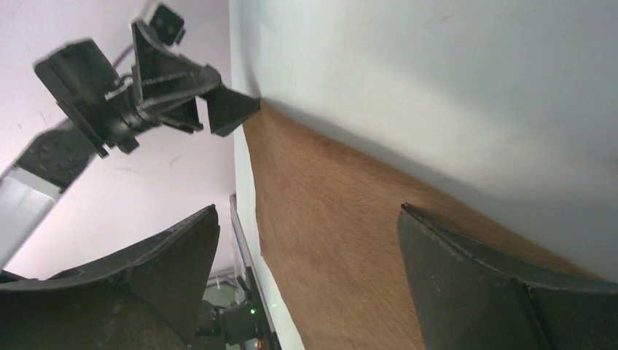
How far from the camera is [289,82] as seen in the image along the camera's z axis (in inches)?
10.76

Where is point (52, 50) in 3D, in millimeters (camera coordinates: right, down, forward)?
(-408, -196, 490)

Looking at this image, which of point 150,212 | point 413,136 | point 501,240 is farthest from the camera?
point 150,212

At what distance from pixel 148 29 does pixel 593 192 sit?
37.9cm

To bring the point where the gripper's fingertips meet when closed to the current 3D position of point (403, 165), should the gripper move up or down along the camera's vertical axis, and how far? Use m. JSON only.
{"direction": "up", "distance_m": 0.022}

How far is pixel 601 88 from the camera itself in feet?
0.24

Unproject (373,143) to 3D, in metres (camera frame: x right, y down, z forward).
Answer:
(0.033, -0.017, 0.168)

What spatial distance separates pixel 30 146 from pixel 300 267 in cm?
33.4

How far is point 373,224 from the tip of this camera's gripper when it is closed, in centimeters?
4.6

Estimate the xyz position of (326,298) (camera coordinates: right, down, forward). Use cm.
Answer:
(1.2, 10.2, 25.9)

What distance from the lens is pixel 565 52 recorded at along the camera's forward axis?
80 mm

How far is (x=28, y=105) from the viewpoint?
0.52m

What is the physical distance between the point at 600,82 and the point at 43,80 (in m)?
0.46

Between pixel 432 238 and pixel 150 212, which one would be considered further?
pixel 150 212

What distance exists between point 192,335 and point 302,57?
196 mm

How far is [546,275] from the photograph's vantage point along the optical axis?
7.2 cm

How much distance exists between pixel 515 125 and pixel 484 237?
39 mm

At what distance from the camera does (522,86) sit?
91 mm

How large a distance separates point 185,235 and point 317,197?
14.3cm

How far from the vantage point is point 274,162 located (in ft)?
1.13

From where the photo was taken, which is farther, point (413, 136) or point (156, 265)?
point (413, 136)

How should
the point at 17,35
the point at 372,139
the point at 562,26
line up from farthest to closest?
the point at 17,35 → the point at 372,139 → the point at 562,26

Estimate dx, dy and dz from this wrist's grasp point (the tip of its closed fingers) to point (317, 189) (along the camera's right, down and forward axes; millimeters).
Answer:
(6, -6, 90)

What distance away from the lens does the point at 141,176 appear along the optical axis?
2.195 ft

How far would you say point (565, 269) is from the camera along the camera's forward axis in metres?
0.09

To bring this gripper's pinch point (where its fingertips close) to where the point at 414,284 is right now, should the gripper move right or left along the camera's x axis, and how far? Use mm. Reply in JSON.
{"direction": "right", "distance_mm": 43}

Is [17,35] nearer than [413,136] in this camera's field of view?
No
